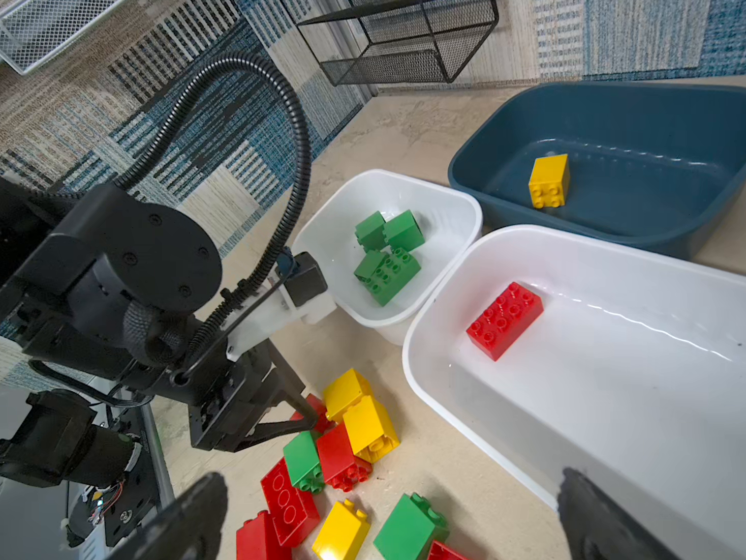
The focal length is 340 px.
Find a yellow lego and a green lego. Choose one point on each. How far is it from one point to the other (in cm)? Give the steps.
Yellow lego: pixel (346, 526), depth ≈ 28.0 cm
Green lego: pixel (414, 526), depth ≈ 24.1 cm
Difference in the image plane ≈ 5.8 cm
Depth difference = 28.0 − 24.1 = 3.9 cm
Total distance = √(difference in the image plane² + depth difference²) = √(5.8² + 3.9²) = 7.0 cm
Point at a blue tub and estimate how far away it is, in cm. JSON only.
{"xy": [664, 147], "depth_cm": 32.8}
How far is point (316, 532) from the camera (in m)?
0.303
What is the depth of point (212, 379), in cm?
25.5
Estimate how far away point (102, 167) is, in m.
0.591
